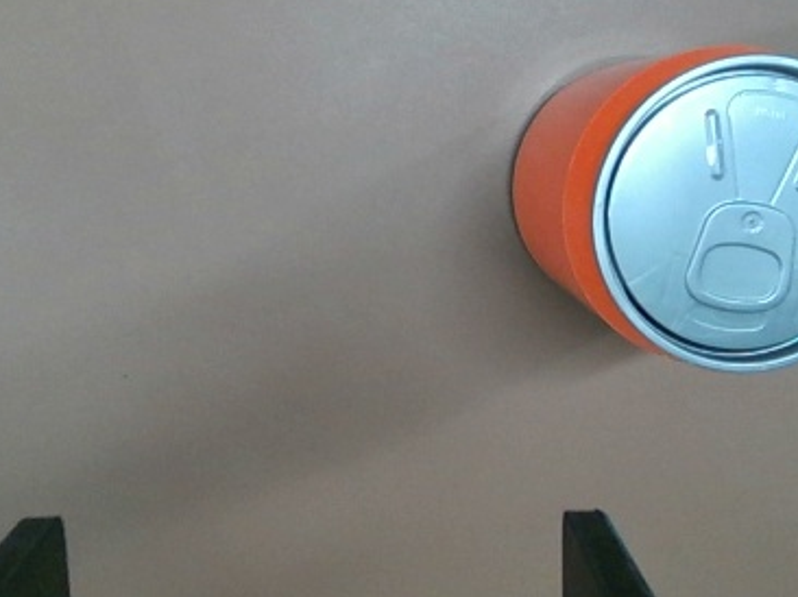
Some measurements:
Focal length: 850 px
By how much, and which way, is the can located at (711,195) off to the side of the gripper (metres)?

Should be 0.19m right.

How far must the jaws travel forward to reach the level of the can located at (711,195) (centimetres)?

27cm from the fingertips.

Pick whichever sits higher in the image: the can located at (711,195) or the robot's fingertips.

The can located at (711,195) is higher in the image.

